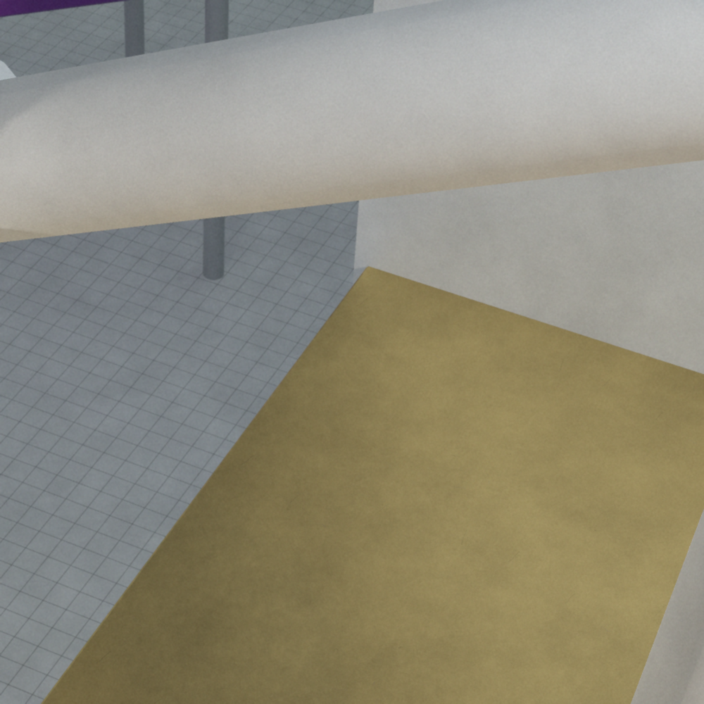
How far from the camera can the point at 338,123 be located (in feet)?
2.000

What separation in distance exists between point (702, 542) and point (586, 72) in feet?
0.631

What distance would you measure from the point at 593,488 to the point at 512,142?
27.59 inches

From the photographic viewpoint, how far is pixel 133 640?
1.132 metres

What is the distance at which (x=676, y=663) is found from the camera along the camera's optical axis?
2.270ft

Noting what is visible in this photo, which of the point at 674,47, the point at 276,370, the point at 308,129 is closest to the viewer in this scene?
the point at 674,47

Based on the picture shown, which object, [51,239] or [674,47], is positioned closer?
[674,47]

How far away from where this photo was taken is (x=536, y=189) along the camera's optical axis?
4.331 feet

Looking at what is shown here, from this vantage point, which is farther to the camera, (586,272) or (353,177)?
(586,272)

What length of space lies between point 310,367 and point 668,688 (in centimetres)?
66.2

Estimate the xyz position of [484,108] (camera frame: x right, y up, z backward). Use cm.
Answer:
(4.1, 7.6, -58.1)

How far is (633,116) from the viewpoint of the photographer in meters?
0.558

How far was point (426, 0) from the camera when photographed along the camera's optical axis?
4.154 ft

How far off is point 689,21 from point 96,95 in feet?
0.746

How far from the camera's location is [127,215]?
0.679 m

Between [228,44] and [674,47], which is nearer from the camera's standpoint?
[674,47]

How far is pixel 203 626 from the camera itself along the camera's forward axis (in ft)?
3.755

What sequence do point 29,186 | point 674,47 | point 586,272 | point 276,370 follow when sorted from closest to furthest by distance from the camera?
1. point 674,47
2. point 29,186
3. point 586,272
4. point 276,370

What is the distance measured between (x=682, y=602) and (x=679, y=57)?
22.7 centimetres

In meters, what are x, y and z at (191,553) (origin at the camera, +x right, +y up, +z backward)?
(-0.102, -0.129, -1.190)

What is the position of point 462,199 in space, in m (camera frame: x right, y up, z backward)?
(0.080, 0.111, -1.353)

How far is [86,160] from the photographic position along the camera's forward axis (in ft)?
2.191

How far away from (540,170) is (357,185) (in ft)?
0.216
